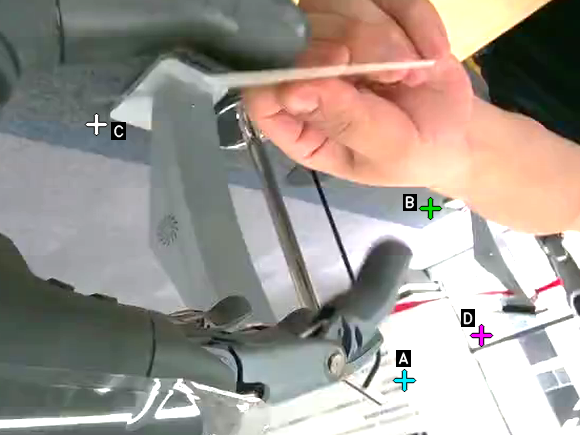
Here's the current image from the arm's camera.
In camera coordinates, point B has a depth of 12 ft.
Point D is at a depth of 17 ft.
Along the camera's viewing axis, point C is 5 ft out.
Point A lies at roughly 16 ft from the camera.
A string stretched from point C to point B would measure 9 ft.
